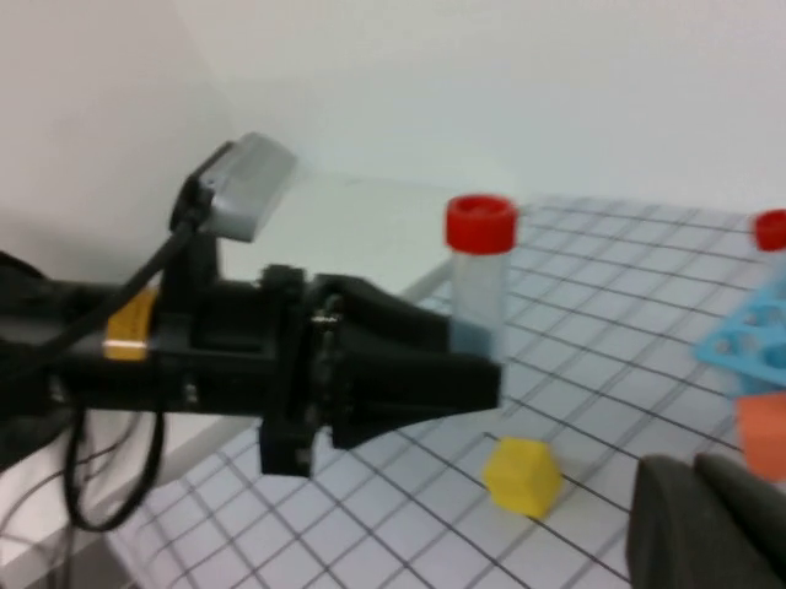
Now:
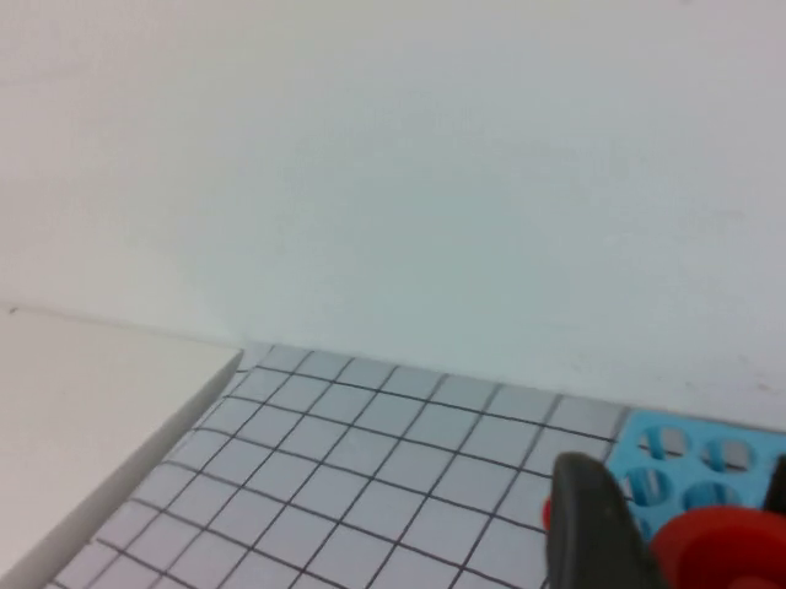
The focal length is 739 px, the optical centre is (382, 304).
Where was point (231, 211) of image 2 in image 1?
[537, 76]
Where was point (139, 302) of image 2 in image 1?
[452, 164]
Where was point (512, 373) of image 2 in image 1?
[749, 201]
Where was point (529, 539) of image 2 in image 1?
[737, 292]
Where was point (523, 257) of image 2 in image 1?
[765, 93]
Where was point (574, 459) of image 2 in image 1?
on the gripper
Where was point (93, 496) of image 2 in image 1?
[416, 276]
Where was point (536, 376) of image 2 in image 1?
[768, 201]
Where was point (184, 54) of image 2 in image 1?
out of view
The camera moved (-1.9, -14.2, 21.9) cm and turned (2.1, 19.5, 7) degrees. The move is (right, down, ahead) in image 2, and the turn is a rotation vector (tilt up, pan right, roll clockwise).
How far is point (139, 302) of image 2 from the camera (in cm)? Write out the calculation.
Match in image 1: (452, 164)
Lens distortion: small
Corrected for the turn = (452, 164) rotated by (-2.1, -19.5, -7) degrees = (181, 196)
Parallax in y = 196 - 302 = -106 px
Pixels from centre = 196 - 304 = -108 px
Depth = (focal length * move down - pixels from centre * move ahead) / parallax = (739 * (-14.2) - (-108) * 21.9) / (-106) = (-10493.8 - (-2365.2)) / (-106) = -8128.6 / (-106) = 76.7 cm
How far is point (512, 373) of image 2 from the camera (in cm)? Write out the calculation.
Match in image 1: (749, 201)
Lens distortion: small
Corrected for the turn = (749, 201) rotated by (-2.1, -19.5, -7) degrees = (459, 212)
Parallax in y = 212 - 373 = -161 px
Pixels from centre = 212 - 304 = -92 px
Depth = (focal length * move down - pixels from centre * move ahead) / parallax = (739 * (-14.2) - (-92) * 21.9) / (-161) = (-10493.8 - (-2014.8)) / (-161) = -8479 / (-161) = 52.7 cm
